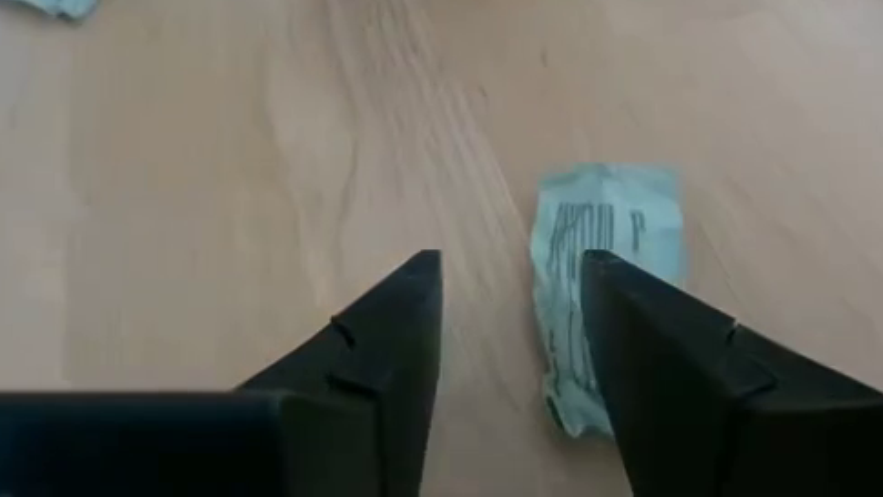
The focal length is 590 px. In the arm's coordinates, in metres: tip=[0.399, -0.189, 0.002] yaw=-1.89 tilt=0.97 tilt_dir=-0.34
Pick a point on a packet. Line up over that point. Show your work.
Packet: pixel (578, 226)
Spot straight below the gripper: (504, 300)
Error right in the picture ~ 0.017 m
Error up in the picture ~ 0.015 m
Picture right, in the arm's axes = (cos(yaw), sin(yaw)) = (cos(-1.89), sin(-1.89)) = (-0.314, -0.949)
Picture up, in the arm's axes = (-sin(yaw), cos(yaw)) = (0.949, -0.314)
Move = error right * picture right + error up * picture up = 0.017 * (-0.314, -0.949) + 0.015 * (0.949, -0.314) = (0.009, -0.021) m
New position = tip + move = (0.399, -0.189) + (0.009, -0.021) = (0.408, -0.210) m
Distance to move = sqrt(0.009**2 + (-0.021)**2) = 0.023 m
Lined up before the move (within 0.02 m)? 0.023 >= 0.02, so no
